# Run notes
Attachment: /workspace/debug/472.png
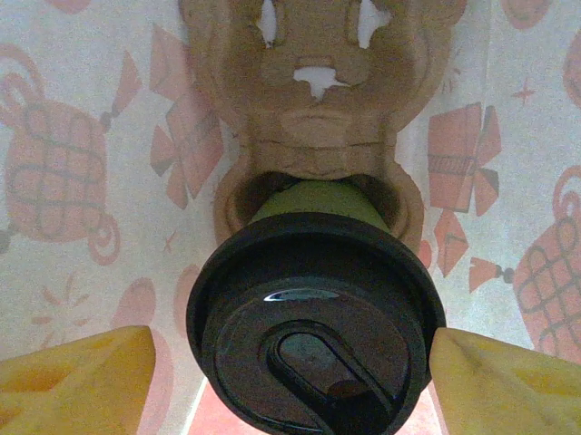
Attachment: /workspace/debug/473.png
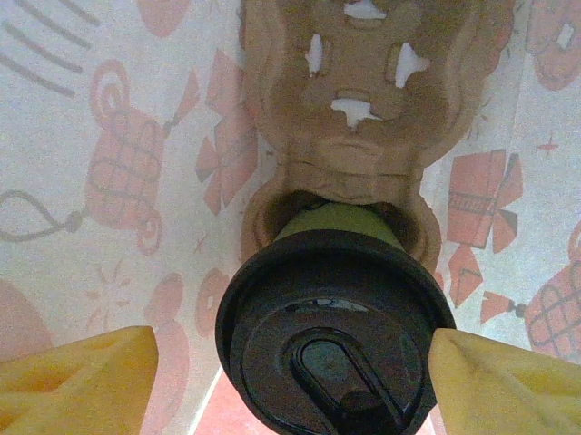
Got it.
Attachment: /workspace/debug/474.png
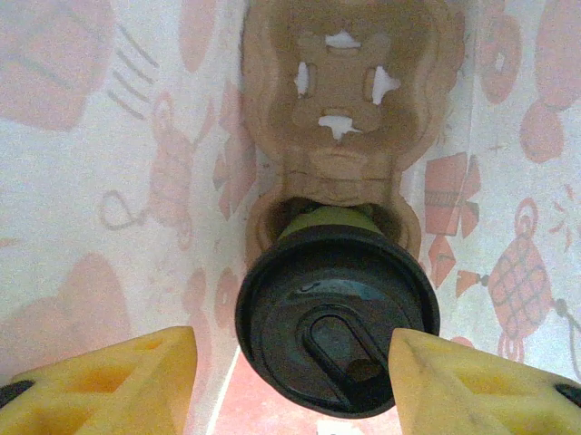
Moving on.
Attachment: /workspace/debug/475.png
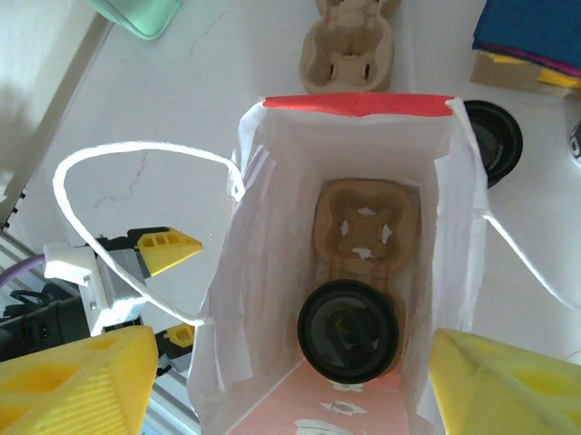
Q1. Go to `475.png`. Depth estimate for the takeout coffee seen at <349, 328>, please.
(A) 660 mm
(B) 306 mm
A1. B

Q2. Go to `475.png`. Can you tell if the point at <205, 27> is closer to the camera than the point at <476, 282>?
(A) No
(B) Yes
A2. A

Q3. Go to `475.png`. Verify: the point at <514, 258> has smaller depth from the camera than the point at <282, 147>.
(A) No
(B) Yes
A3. A

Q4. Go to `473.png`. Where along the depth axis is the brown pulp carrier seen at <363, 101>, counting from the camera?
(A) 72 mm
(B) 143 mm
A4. B

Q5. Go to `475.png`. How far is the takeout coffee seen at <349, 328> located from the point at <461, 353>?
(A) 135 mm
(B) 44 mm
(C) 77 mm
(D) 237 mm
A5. D

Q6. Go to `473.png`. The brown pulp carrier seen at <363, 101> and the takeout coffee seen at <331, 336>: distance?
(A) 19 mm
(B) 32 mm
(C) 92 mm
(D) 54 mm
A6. C

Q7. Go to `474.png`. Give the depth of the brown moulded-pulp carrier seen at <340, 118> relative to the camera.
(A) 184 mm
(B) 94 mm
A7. A

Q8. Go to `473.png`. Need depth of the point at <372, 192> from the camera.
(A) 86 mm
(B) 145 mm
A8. B

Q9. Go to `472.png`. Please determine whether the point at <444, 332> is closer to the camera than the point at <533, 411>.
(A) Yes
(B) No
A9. B

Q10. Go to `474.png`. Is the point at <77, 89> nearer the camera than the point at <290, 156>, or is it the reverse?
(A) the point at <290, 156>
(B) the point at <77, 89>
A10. B

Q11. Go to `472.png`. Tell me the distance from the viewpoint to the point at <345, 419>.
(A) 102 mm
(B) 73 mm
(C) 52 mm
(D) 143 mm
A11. A

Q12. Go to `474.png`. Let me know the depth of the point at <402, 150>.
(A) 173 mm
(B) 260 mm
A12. A

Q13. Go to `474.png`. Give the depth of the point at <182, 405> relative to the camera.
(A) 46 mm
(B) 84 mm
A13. B

